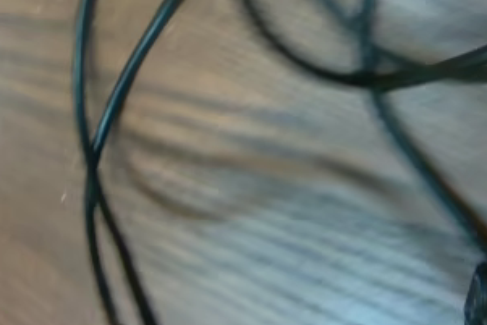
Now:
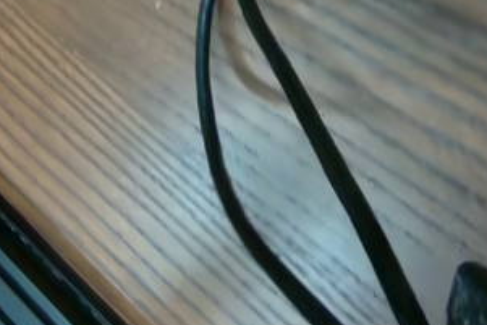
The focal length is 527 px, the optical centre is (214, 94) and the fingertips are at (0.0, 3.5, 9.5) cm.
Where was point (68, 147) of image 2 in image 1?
[32, 322]
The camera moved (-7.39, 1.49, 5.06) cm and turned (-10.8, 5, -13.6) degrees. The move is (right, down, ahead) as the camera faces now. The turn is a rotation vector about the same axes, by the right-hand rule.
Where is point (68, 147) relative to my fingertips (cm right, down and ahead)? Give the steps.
Match in image 1: (32, 322)
Lens distortion: small
Without the rotation = (32, 322) rotated by (10.8, -5, 13.6) degrees = (-46, 166)
Parallax in x = -46 - 68 = -114 px
Pixels from centre = -46 - 214 = -260 px
Depth = (focal length * move right - pixels from centre * move ahead) / parallax = (527 * (-7.39) - (-260) * 5.06) / (-114) = (-3894.53 - (-1315.6)) / (-114) = -2578.93 / (-114) = 22.6 cm
Right of the camera = (x - centre x) * depth / focal length = (68 - 214) * 22.6 / 527 = -6.3 cm
Down from the camera = (y - centre y) * depth / focal length = (147 - 94) * 22.6 / 527 = 2.3 cm
From the fingertips = (right, down, depth) - fingertips = (-6.3, 2.3, 22.6) - (0.0, 3.5, 9.5) = (-6.3, -1.2, 13.1) cm
Between the fingers? no
